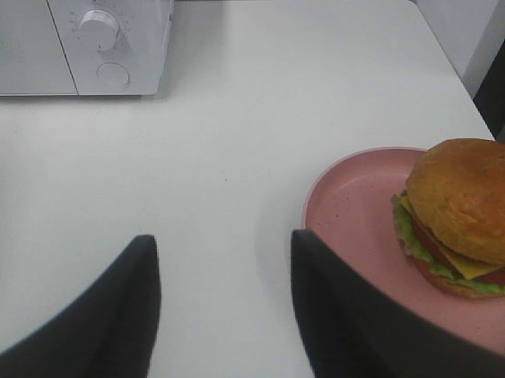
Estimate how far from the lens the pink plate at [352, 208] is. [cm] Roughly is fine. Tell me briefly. It's roughly 41 cm from the lens.
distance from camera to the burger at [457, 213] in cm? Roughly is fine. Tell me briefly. That's 32 cm.
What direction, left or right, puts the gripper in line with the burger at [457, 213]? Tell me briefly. The burger at [457, 213]? right.
